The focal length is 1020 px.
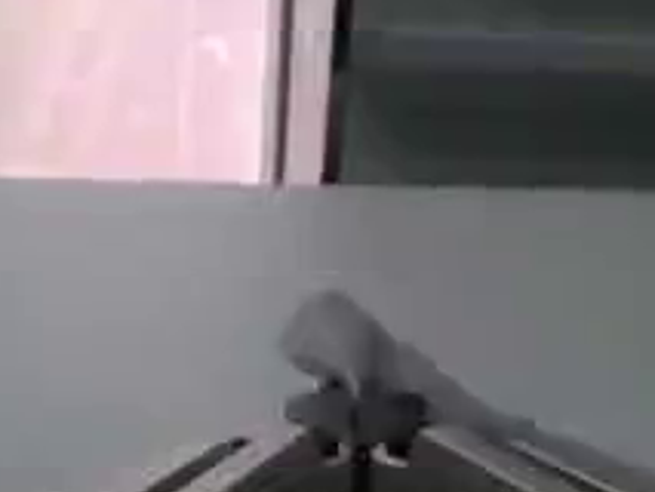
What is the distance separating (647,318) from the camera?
434mm

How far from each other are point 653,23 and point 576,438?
2.831ft

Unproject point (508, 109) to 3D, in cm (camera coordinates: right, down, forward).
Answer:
(25.6, -19.6, 144.0)

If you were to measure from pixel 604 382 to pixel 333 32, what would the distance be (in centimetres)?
59.3

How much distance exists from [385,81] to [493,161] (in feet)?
0.675

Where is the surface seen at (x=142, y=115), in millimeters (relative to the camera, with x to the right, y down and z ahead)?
(-308, -219, 1670)

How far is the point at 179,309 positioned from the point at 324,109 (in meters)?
0.566

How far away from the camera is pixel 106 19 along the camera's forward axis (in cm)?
159.5

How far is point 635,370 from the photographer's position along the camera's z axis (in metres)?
0.398

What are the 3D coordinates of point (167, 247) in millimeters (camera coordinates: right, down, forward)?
(-72, 0, 457)

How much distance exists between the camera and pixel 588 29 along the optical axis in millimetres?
1081

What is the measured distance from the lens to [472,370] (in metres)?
0.389

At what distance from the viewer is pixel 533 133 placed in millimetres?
1463

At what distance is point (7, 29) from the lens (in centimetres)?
159.2

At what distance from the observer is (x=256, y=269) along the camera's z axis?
44.5cm

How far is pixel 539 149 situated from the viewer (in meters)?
1.475

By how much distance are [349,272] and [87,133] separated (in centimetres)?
131.1

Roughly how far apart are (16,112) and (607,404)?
1.447 meters
